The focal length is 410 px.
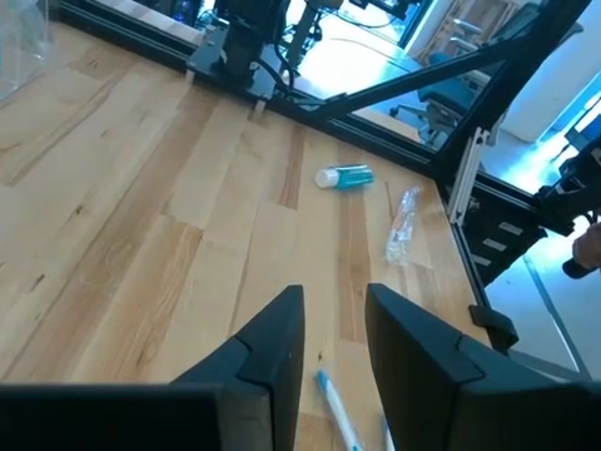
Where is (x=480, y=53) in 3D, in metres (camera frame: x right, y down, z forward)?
(0.241, -0.231, 0.541)

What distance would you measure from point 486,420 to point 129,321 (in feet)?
0.915

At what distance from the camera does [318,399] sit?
11.85 inches

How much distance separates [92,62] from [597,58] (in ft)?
14.322

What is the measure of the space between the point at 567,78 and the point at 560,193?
3772mm

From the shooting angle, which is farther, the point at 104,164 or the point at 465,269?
the point at 465,269

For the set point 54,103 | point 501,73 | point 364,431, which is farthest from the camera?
point 501,73

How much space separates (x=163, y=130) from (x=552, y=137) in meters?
4.505

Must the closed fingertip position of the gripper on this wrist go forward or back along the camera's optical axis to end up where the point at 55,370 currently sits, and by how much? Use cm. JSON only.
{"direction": "forward", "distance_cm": 13.5}

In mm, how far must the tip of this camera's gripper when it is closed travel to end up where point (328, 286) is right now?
286

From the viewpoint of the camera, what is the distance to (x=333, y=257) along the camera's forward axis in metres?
0.425

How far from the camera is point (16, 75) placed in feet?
1.403

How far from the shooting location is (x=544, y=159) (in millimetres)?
3920

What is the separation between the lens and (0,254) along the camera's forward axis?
28.2cm

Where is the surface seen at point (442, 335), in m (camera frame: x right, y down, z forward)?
(0.026, 0.020, 0.075)

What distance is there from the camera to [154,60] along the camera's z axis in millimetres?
576

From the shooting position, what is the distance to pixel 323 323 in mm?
355

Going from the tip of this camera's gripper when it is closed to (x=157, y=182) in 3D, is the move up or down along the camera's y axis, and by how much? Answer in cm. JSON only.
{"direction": "up", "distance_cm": 6.3}

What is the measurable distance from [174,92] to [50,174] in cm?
23.4

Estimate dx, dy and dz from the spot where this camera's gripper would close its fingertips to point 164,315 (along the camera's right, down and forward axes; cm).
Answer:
(-11.1, 4.6, 19.1)

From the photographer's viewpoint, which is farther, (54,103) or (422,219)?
(422,219)

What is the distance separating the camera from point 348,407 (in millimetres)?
306

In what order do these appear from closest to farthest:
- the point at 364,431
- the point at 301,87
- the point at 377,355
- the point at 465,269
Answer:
the point at 377,355 < the point at 364,431 < the point at 465,269 < the point at 301,87

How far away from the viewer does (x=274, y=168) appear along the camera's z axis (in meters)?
0.502

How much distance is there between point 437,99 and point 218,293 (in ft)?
7.535

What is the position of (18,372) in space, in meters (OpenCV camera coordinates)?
(-0.165, 0.086, 0.235)

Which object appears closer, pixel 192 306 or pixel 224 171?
pixel 192 306
